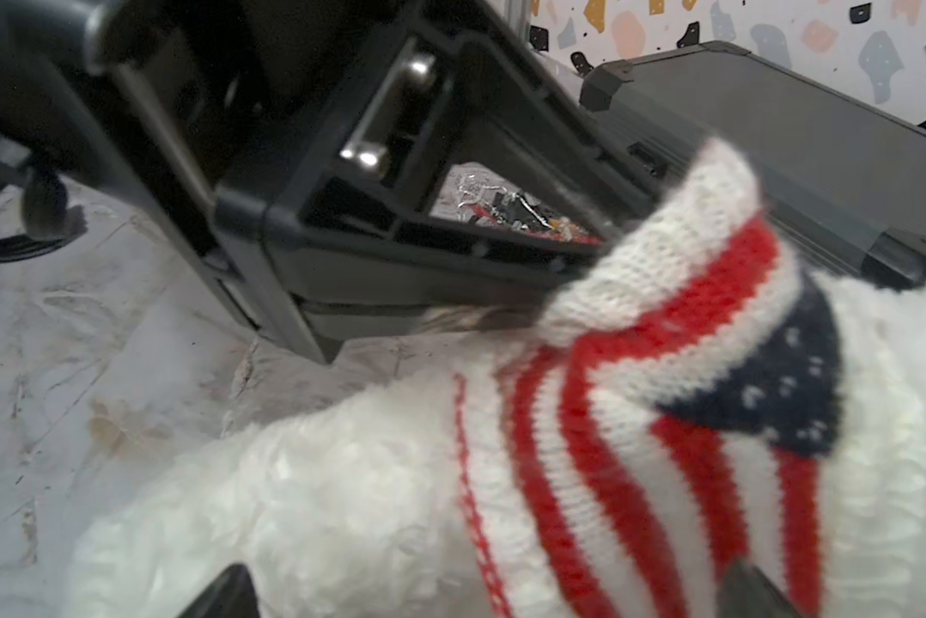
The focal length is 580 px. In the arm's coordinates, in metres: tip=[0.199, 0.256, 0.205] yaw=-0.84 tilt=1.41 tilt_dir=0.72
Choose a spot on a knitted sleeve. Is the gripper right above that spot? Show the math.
Knitted sleeve: pixel (700, 426)
Where the gripper would land: below the image
Offset right in the image ≈ 0.035 m
Offset up in the image ≈ 0.015 m
Image right, in the arm's axes = (cos(yaw), sin(yaw)) = (cos(-0.84), sin(-0.84)) = (0.667, -0.745)
Image up, in the arm's axes = (-sin(yaw), cos(yaw)) = (0.745, 0.667)
Move = offset right × image right + offset up × image up = 0.035 × (0.667, -0.745) + 0.015 × (0.745, 0.667) = (0.035, -0.016) m
New position = tip + move = (0.199, 0.256) + (0.035, -0.016) = (0.234, 0.240) m
Distance to move = √(0.035² + (-0.016)²) = 0.038 m
Lined up (within 0.02 m)? 0.038 ≥ 0.02, so no
